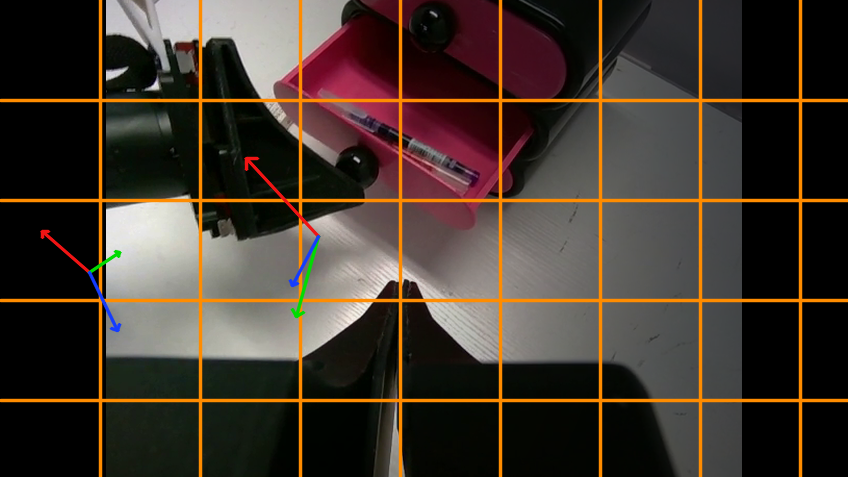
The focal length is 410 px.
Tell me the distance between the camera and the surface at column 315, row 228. 36.4 centimeters.
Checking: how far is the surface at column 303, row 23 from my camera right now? 46.9 centimeters.
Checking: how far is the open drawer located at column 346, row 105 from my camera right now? 32.2 centimeters.
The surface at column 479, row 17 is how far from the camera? 24.9 centimeters.
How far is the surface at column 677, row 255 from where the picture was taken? 38.0 centimeters.
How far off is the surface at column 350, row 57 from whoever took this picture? 34.1 centimeters.
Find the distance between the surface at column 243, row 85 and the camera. 20.1 centimeters.
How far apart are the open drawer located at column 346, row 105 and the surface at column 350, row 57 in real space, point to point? 5.0 centimeters.
